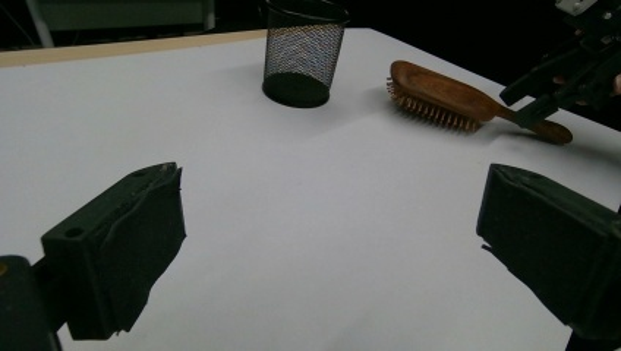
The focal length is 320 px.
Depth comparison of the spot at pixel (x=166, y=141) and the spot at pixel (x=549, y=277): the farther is the spot at pixel (x=166, y=141).
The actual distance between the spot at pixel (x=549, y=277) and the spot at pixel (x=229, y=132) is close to 10.8 inches.
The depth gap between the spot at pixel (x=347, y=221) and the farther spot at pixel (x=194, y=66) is 6.3 inches.
